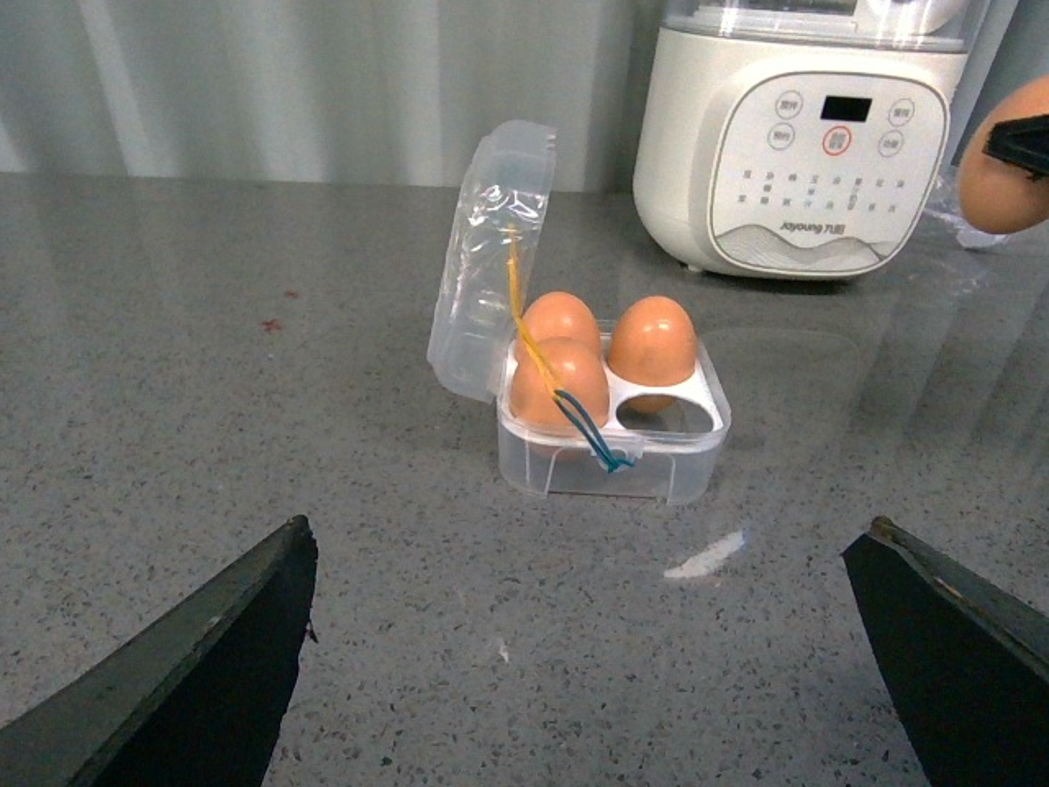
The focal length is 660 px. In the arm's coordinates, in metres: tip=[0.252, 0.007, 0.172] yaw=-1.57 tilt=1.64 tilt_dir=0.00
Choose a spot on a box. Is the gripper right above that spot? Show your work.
Box: pixel (672, 446)
Where the gripper would land: below the picture
Error right in the picture ≈ 0.053 m
Error up in the picture ≈ 0.142 m
Picture right, in the arm's axes = (cos(yaw), sin(yaw)) = (cos(-1.57), sin(-1.57)) = (0.001, -1.000)
Picture up, in the arm's axes = (-sin(yaw), cos(yaw)) = (1.000, 0.001)
Move = error right × picture right + error up × picture up = 0.053 × (0.001, -1.000) + 0.142 × (1.000, 0.001) = (0.142, -0.053) m
Target = tip + move = (0.252, 0.007) + (0.142, -0.053) = (0.394, -0.046) m
Length of the move = √(0.142² + (-0.053)²) = 0.152 m
Lined up (within 0.02 m)? 0.152 ≥ 0.02, so no
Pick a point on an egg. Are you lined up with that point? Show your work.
Egg: pixel (1003, 204)
Where the gripper would land: below the picture
Error right in the picture ≈ 0.175 m
Error up in the picture ≈ 0.172 m
Picture right, in the arm's axes = (cos(yaw), sin(yaw)) = (cos(-1.57), sin(-1.57)) = (0.001, -1.000)
Picture up, in the arm's axes = (-sin(yaw), cos(yaw)) = (1.000, 0.001)
Move = error right × picture right + error up × picture up = 0.175 × (0.001, -1.000) + 0.172 × (1.000, 0.001) = (0.172, -0.175) m
Target = tip + move = (0.252, 0.007) + (0.172, -0.175) = (0.424, -0.168) m
Length of the move = √(0.172² + (-0.175)²) = 0.245 m
Lined up (within 0.02 m)? 0.245 ≥ 0.02, so no
